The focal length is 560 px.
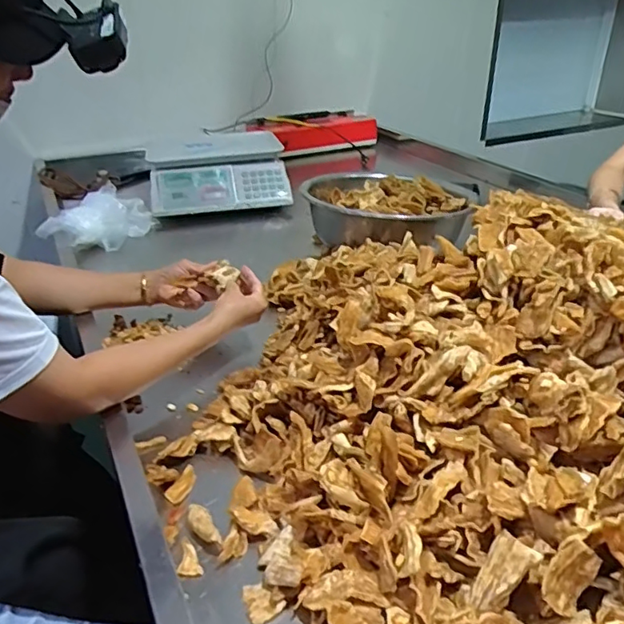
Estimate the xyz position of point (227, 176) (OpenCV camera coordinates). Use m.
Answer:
(-0.201, -0.323, 1.339)

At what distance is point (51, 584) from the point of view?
0.600 meters

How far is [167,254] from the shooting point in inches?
50.60

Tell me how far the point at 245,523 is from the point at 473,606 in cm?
21.8

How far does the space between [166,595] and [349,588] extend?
0.483 ft

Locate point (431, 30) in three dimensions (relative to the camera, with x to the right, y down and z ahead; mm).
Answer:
(445, -1047, 2092)

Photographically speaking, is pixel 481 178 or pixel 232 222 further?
pixel 481 178

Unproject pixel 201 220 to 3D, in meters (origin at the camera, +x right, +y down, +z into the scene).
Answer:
(-0.264, -0.218, 1.339)

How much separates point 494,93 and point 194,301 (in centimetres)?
197.5

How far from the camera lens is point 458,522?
18.91 inches

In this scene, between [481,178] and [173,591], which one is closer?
[173,591]

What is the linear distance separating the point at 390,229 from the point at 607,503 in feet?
2.137

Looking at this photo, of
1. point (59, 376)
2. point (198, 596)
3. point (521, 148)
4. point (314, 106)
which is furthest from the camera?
point (521, 148)

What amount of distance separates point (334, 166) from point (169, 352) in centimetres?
116.6

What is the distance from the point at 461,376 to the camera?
1.938ft

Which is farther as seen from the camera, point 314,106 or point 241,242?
point 314,106

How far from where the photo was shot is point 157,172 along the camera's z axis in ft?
4.269

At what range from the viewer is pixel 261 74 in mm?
1769

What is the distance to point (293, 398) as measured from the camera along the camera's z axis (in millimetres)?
644

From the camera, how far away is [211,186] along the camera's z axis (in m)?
1.323

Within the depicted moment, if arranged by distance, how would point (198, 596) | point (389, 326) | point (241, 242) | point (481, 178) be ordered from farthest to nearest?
point (481, 178) → point (241, 242) → point (389, 326) → point (198, 596)

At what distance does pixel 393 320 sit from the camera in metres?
0.633

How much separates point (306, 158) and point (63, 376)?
49.21 inches
